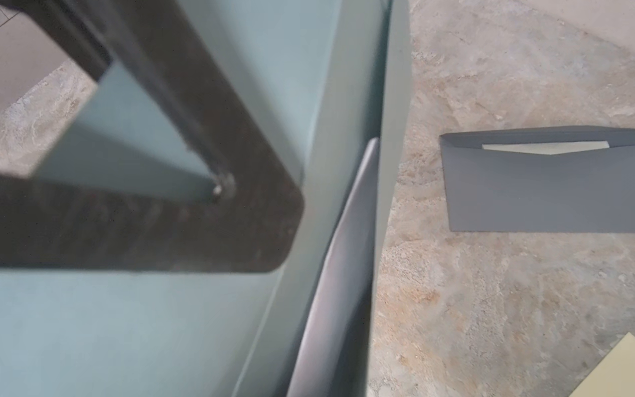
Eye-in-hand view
depth reading for the spot at (514, 260) = 33.7 centimeters
the spot at (269, 6) ↔ the spot at (319, 114) distance = 2.1 centimeters
depth separation the spot at (418, 158) to the spot at (497, 44) = 6.6 centimeters
nearer item, the spot at (319, 114) vs the spot at (463, 350) = The spot at (319, 114)
lens-to-spot at (617, 250) distance = 33.8 centimeters
the spot at (617, 250)–the spot at (497, 44) distance = 26.4 centimeters
